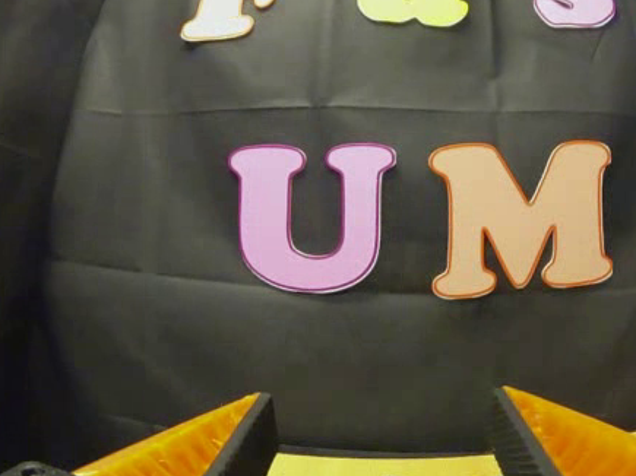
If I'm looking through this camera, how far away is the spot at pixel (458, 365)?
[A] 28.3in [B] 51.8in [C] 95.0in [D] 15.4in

A

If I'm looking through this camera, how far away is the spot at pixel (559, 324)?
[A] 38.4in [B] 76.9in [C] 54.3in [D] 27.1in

D

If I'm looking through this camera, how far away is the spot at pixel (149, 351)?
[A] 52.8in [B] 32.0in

B

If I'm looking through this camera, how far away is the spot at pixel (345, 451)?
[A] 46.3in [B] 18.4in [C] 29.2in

C

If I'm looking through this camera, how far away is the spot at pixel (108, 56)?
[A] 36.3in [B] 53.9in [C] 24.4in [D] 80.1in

A

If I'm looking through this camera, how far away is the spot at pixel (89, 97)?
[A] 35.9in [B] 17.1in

A

